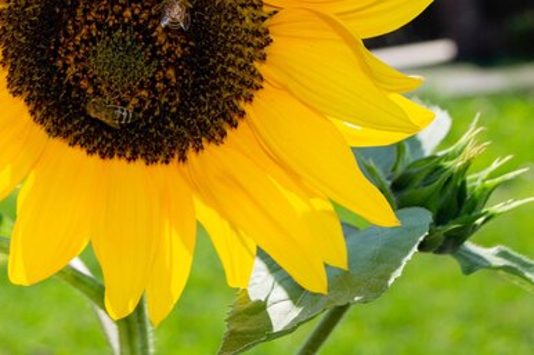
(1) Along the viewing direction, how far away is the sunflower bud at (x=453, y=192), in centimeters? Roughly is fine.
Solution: 54
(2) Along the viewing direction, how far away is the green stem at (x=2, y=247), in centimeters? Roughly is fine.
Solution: 52
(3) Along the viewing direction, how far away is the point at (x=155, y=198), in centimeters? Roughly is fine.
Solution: 51
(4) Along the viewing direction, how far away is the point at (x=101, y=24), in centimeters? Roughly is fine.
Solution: 53
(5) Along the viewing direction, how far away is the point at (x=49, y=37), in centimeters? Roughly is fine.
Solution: 53
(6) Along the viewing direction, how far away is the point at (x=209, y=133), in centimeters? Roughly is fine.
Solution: 51
